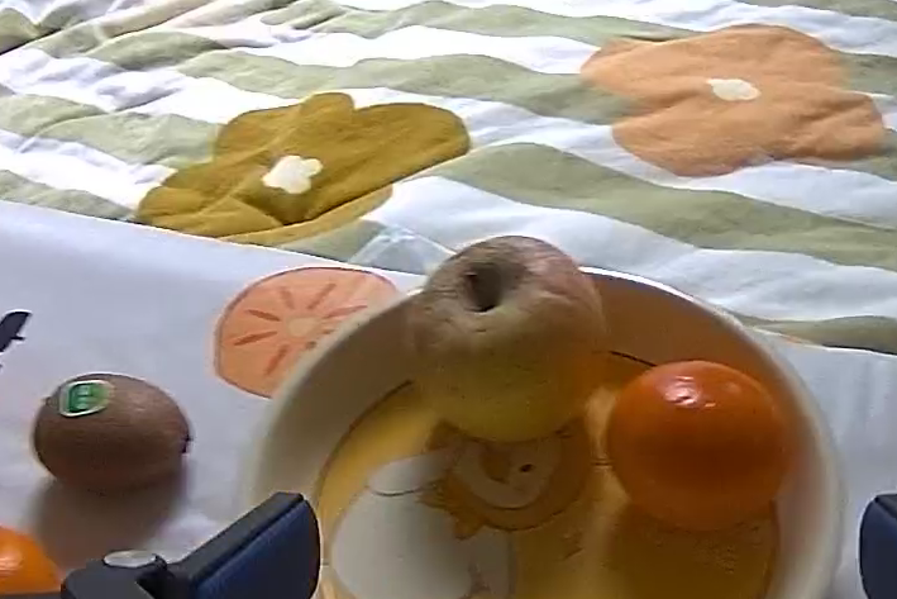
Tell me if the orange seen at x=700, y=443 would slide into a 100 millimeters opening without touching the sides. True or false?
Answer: True
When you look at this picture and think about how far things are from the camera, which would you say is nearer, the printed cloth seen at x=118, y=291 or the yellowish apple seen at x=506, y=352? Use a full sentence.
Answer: When the printed cloth seen at x=118, y=291 and the yellowish apple seen at x=506, y=352 are compared by distance to the camera, the closer is the yellowish apple.
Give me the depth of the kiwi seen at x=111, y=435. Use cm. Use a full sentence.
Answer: From where the picture was taken, the kiwi seen at x=111, y=435 is about 31.8 centimeters away.
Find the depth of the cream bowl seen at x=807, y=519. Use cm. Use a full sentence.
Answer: Looking through the camera, the cream bowl seen at x=807, y=519 is about 29.7 centimeters away.
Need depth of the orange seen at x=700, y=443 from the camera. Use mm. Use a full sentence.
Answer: The estimated depth of the orange seen at x=700, y=443 from the camera is 290 millimeters.
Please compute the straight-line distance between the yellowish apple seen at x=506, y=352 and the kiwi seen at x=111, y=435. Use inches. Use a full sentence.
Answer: The kiwi seen at x=111, y=435 lies at a distance from the yellowish apple seen at x=506, y=352 of about 6.1 inches.
